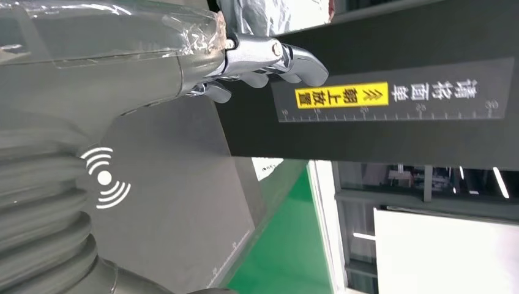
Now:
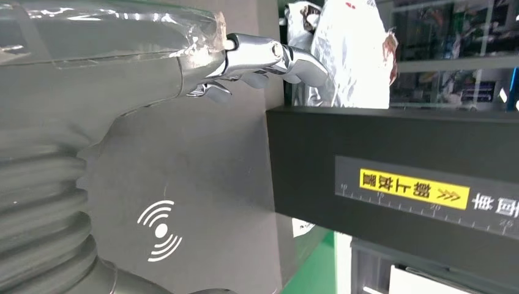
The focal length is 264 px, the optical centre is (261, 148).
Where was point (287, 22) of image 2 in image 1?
out of view
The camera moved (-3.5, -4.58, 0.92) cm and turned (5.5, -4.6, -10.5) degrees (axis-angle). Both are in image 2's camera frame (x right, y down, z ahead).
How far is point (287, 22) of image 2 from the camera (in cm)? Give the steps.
Match in image 1: out of view, so can't triangulate
Estimated depth ≈ 35.8 cm
